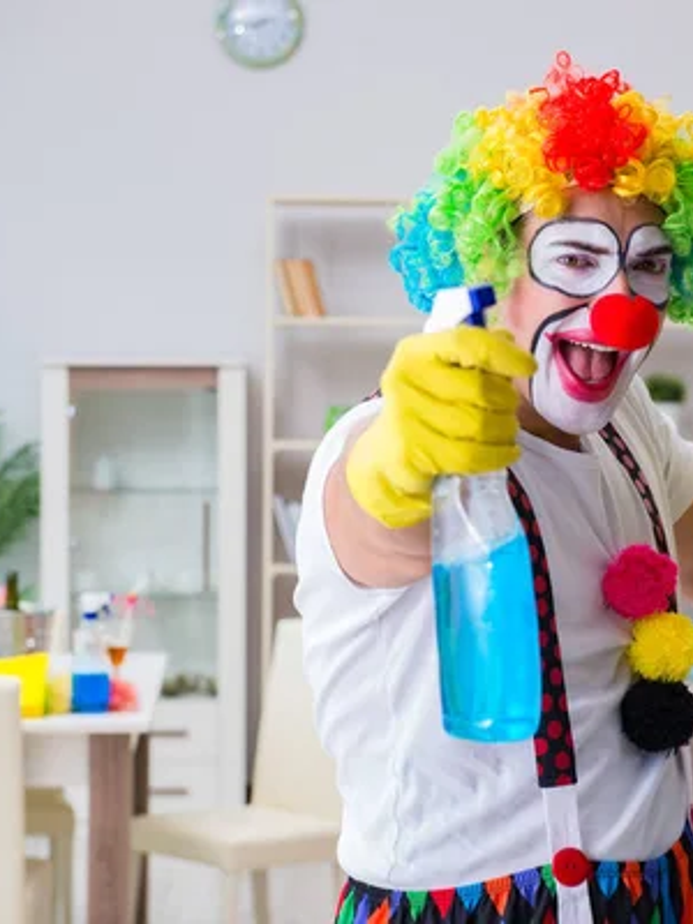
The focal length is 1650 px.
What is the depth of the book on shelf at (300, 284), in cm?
504.3
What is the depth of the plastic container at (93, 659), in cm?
318.2
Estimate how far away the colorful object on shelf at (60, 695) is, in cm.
319.2
